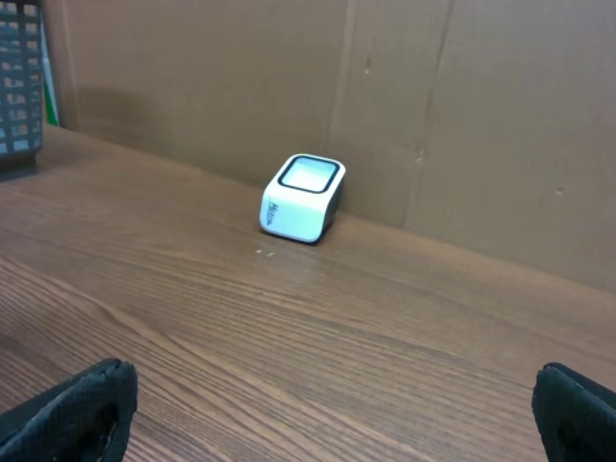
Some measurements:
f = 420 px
> How far off is the spot at pixel (x=458, y=163) from whoever took this picture (metres)? Tell me briefly.
Estimated at 0.574 m.
> Work out how far the spot at pixel (x=313, y=40) is from the spot at pixel (x=354, y=225). (in metres) Tell me briefly.
Around 0.284 m.
> Need to know the nearer one: the spot at pixel (x=313, y=40) or the spot at pixel (x=84, y=153). Tell me briefly.
The spot at pixel (x=313, y=40), by the look of it.
> Camera-to-spot at pixel (x=584, y=180) range (metres)? Tell me briefly.
That's 0.504 m.
> Compute the norm of the vector from the spot at pixel (x=84, y=153) to the spot at pixel (x=458, y=163). (in metres) Tell me briefly.
That's roughly 0.678 m.
> how far is it the spot at pixel (x=48, y=327) to the spot at pixel (x=584, y=180)
(in metres) Tell me briefly.
About 0.609 m, straight-line.
> depth check: the spot at pixel (x=48, y=327) beyond the spot at pixel (x=354, y=225)?
nope
> Compute the depth of the spot at pixel (x=273, y=308) in camera coordinates. (in metres) Tell me briefly.
0.427 m.
